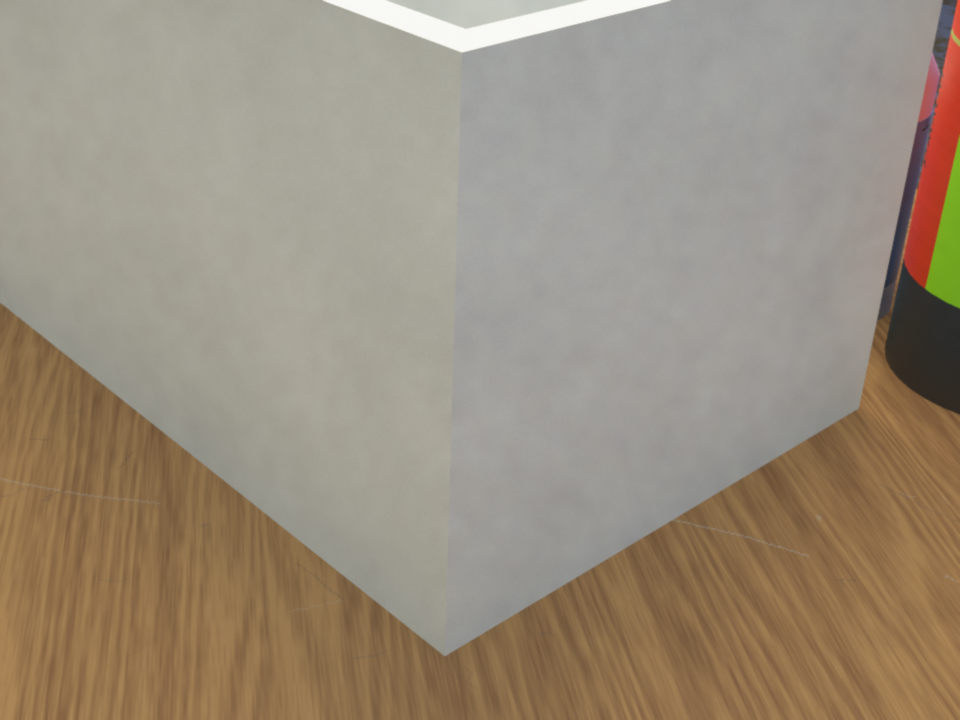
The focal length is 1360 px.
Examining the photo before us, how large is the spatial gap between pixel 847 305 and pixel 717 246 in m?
0.09

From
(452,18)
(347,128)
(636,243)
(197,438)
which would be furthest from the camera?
(452,18)

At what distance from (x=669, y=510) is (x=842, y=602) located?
0.196 ft

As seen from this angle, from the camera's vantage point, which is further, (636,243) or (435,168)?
(636,243)

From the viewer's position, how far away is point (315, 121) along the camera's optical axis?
1.109 ft

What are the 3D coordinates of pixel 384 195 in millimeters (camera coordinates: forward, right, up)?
(327, -23, 39)

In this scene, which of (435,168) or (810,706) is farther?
(810,706)

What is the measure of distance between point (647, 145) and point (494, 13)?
22.6 cm

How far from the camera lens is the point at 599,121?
33.0 centimetres

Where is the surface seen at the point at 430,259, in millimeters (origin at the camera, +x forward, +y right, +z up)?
(321, -12, 24)

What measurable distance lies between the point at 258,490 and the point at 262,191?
0.345ft

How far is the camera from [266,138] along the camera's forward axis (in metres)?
0.36

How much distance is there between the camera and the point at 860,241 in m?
0.45

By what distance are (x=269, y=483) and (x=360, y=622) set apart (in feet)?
0.19

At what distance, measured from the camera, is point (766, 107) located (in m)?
0.38

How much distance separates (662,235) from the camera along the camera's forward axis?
1.203ft

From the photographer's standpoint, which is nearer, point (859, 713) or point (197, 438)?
point (859, 713)

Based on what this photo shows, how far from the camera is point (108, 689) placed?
0.36 meters

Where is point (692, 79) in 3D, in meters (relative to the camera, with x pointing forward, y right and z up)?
(0.349, 0.054, 0.072)

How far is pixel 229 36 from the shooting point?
355 mm

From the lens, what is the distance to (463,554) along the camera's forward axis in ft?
1.19

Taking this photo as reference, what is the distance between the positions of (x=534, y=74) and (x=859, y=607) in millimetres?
192

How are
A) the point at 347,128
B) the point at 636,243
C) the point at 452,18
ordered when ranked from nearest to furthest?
the point at 347,128 → the point at 636,243 → the point at 452,18
